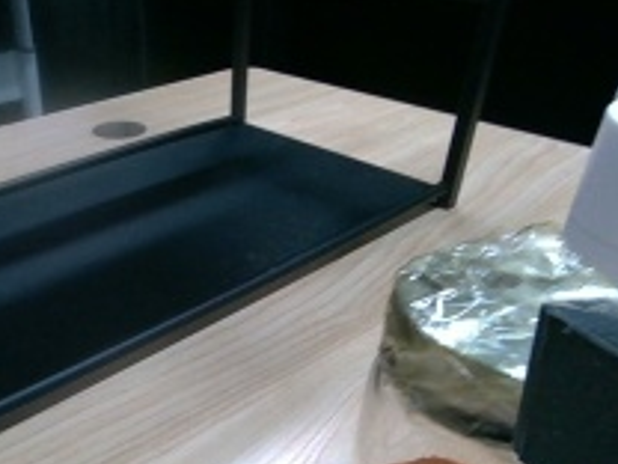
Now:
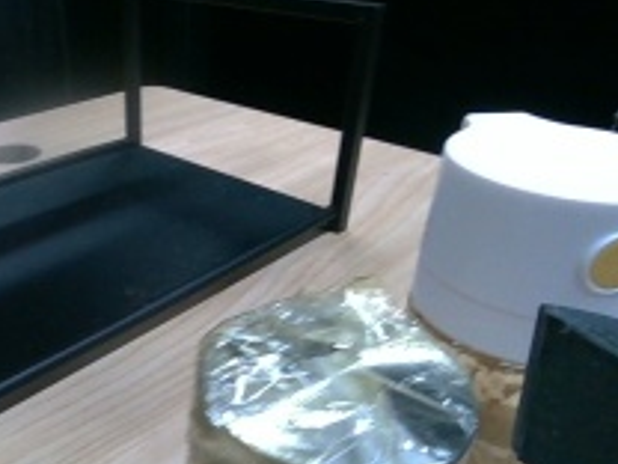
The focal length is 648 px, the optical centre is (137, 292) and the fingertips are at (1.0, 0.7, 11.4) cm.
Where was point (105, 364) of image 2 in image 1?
[236, 320]
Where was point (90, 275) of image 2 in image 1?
[211, 241]
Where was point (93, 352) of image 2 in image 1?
[224, 309]
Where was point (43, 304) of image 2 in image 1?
[168, 266]
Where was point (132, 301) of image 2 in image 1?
[255, 266]
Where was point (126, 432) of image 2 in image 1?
[262, 379]
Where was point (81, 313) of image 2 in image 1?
[207, 275]
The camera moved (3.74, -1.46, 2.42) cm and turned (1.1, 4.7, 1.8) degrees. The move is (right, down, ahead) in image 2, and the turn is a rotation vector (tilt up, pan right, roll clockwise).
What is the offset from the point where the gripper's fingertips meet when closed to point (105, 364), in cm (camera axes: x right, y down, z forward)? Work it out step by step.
In image 1: (236, 320)
Lens distortion: small
With the camera's turn undone = (236, 320) rotated by (-1.1, -4.7, -1.8) degrees = (183, 330)
Shift in x = 183 - 105 = 78 px
Pixels from centre = 183 - 137 = 46 px
Depth = (focal length * move right - pixels from centre * move ahead) / shift = (648 * 3.74 - 46 * 2.42) / 78 = (2423.52 - 111.32) / 78 = 2312.2 / 78 = 29.6 cm
Right of the camera = (x - centre x) * depth / focal length = (105 - 137) * 29.6 / 648 = -1.5 cm
Down from the camera = (y - centre y) * depth / focal length = (364 - 292) * 29.6 / 648 = 3.3 cm
Offset = (right, down, depth) - fingertips = (-1.5, 3.3, 29.6) - (1.0, 0.7, 11.4) = (-2.5, 2.6, 18.2) cm
If I closed now, would that point be between the fingertips? no
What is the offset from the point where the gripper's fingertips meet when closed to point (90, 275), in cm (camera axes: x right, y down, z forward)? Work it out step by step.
In image 1: (211, 241)
Lens distortion: small
With the camera's turn undone = (211, 241) rotated by (-1.1, -4.7, -1.8) degrees = (156, 252)
Shift in x = 156 - 90 = 66 px
Pixels from centre = 156 - 137 = 19 px
Depth = (focal length * move right - pixels from centre * move ahead) / shift = (648 * 3.74 - 19 * 2.42) / 66 = (2423.52 - 45.98) / 66 = 2377.54 / 66 = 36.0 cm
Right of the camera = (x - centre x) * depth / focal length = (90 - 137) * 36.0 / 648 = -2.6 cm
Down from the camera = (y - centre y) * depth / focal length = (275 - 292) * 36.0 / 648 = -0.9 cm
Offset = (right, down, depth) - fingertips = (-2.6, -0.9, 36.0) - (1.0, 0.7, 11.4) = (-3.6, -1.6, 24.6) cm
If I closed now, would that point be between the fingertips? no
